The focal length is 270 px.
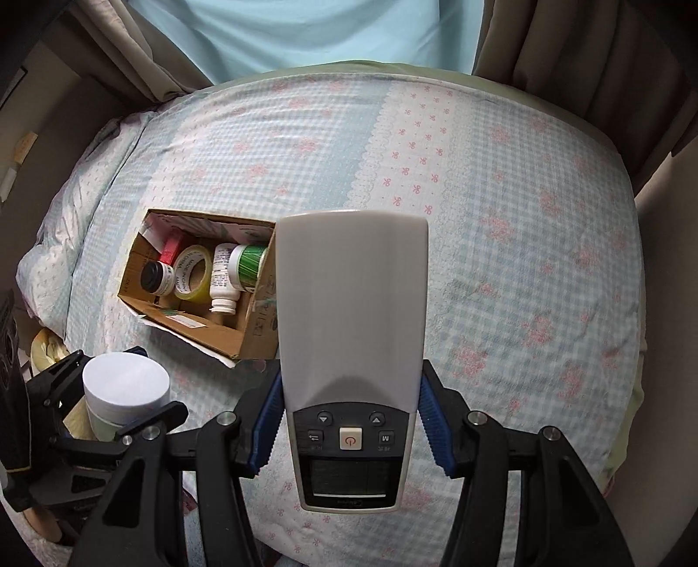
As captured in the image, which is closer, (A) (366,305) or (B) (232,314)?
(A) (366,305)

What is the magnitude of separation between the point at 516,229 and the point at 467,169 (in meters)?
0.13

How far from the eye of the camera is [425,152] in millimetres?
392

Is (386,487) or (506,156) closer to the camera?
(386,487)

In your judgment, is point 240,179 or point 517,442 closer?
point 517,442

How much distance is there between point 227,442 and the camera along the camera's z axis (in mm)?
67

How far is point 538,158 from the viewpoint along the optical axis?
0.35 m

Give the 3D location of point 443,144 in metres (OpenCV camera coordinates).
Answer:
(0.163, -0.267, 0.390)

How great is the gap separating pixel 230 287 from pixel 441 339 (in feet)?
1.01

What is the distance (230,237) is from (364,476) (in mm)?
381

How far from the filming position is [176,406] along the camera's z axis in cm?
13.2

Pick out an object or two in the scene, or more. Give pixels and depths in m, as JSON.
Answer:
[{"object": "remote", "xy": [351, 332], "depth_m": 0.098}]

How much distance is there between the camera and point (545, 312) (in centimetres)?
30.5

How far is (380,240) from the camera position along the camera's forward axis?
9.3cm

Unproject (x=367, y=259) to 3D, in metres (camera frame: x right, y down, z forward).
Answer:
(0.006, -0.014, 0.094)

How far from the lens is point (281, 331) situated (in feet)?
0.33

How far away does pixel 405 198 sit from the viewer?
381mm

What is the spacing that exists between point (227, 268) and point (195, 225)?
0.11 m
